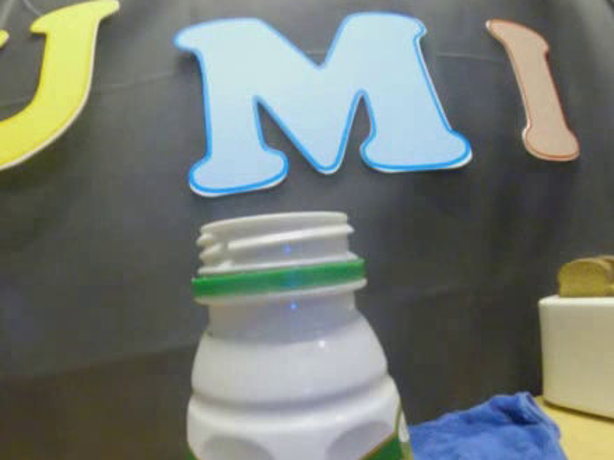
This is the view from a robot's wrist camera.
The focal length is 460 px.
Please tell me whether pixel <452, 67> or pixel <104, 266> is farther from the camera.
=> Pixel <452, 67>
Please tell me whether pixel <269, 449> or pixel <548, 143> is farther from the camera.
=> Pixel <548, 143>
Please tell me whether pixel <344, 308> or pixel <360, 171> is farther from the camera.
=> Pixel <360, 171>
